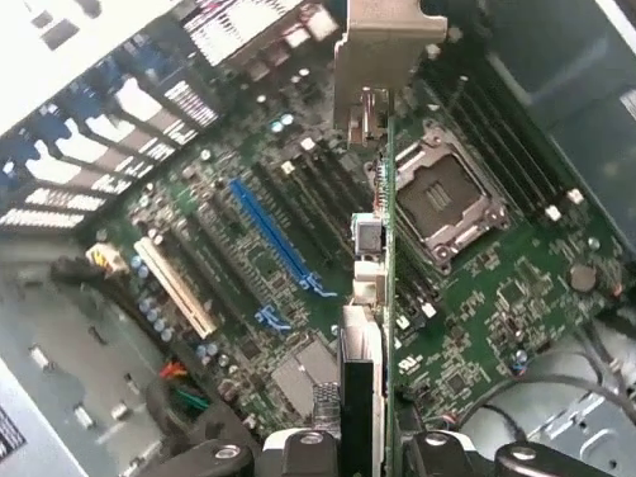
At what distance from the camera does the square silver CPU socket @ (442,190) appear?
371 millimetres
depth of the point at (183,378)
353 millimetres
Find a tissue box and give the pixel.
Not in this picture
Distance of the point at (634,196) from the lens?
315 millimetres
